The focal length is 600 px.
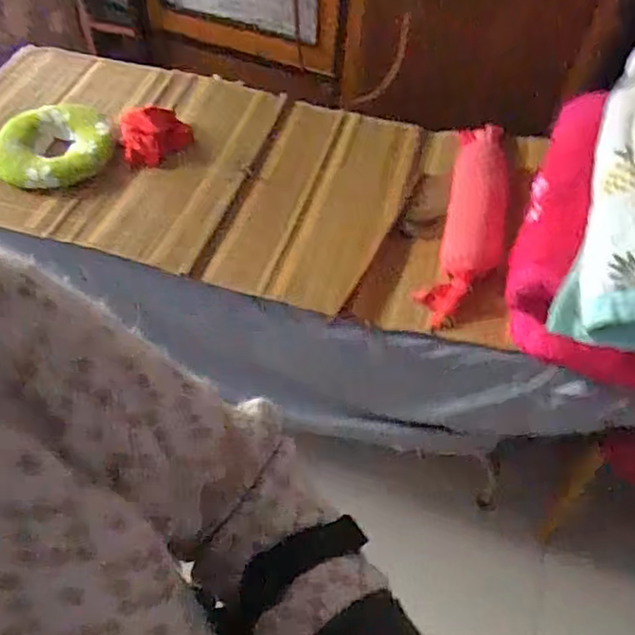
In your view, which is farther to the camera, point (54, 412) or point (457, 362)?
point (457, 362)

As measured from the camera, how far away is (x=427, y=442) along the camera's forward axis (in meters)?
1.29

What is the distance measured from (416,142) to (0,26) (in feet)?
3.91

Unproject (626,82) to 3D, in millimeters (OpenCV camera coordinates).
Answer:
(539, -406, 1110)

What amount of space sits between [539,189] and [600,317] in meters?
0.33

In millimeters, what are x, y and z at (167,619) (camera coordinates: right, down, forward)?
(-57, 115, 218)

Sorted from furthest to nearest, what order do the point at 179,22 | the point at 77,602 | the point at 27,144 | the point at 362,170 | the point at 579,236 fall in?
the point at 179,22 → the point at 362,170 → the point at 27,144 → the point at 579,236 → the point at 77,602

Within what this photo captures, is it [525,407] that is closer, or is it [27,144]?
[525,407]

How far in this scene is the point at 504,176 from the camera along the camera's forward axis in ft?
3.98

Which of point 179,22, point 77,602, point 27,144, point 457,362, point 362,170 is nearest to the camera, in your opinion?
point 77,602

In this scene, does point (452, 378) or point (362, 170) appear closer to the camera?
point (452, 378)

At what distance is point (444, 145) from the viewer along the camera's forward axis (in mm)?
1327

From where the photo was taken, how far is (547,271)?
93.9 centimetres

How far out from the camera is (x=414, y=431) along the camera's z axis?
4.195 ft

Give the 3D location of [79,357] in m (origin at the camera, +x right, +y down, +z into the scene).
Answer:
(-0.090, 0.016, 0.226)

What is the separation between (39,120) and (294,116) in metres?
0.52

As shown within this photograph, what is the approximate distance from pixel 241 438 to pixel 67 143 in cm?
110.3

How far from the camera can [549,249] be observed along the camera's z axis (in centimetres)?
97.4

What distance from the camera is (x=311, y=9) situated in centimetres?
140.8

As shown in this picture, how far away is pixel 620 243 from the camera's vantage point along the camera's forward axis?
2.854ft

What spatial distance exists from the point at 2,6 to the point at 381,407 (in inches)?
57.60

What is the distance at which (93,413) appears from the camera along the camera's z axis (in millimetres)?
221

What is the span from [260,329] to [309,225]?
1.138 ft
